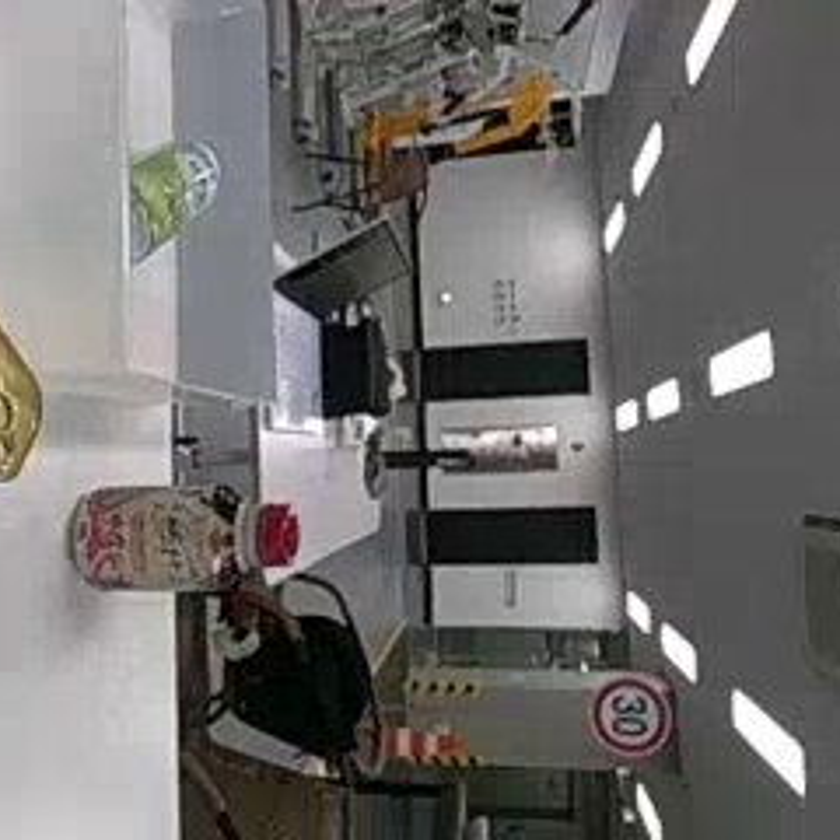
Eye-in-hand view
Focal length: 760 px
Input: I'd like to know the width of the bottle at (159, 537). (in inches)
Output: Around 2.4in, I'd say.
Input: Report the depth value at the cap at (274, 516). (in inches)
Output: Somewhere near 18.1in.
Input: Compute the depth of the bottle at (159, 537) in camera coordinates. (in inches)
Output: Around 17.5in.
